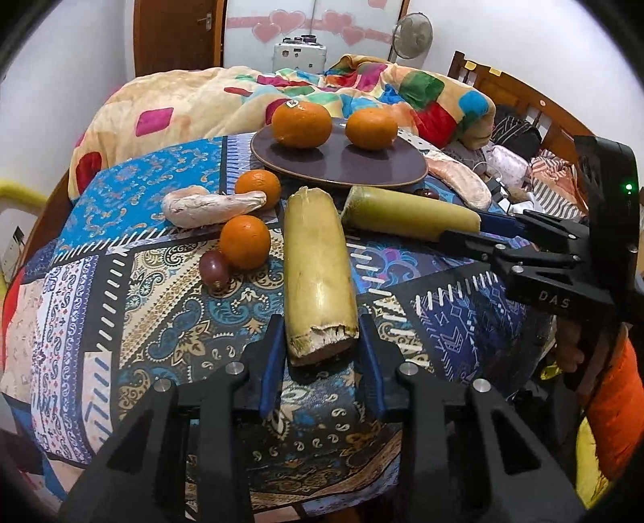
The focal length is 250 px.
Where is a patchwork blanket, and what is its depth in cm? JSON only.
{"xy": [157, 111], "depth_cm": 40.0}
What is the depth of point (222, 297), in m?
0.139
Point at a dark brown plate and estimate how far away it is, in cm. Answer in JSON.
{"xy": [336, 162], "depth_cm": 25.2}
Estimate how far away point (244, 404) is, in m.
0.063
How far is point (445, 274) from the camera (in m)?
0.169
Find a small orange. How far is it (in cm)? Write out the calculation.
Pixel: (244, 238)
Opposite edges: (239, 268), (250, 215)
Size in pixels = sqrt((250 - 239)^2 + (268 - 215)^2) = 54 px
Actual size: about 3.3 cm
Depth = focal length * actual size / size in pixels = 250 * 3.3 / 54 = 15.3 cm
